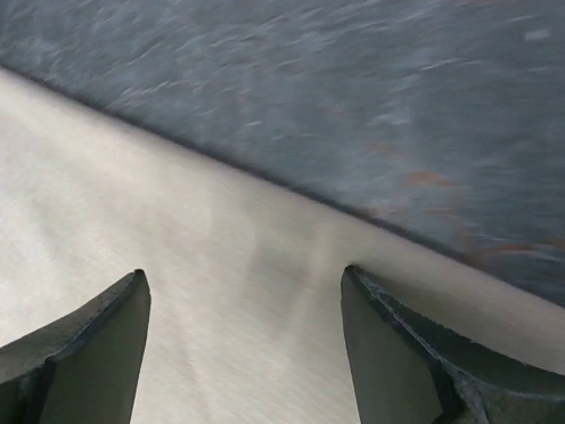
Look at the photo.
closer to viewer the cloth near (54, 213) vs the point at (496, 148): the point at (496, 148)
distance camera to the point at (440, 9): 0.139 m
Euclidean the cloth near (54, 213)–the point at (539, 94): 0.212 m
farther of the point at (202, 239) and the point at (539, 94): the point at (202, 239)
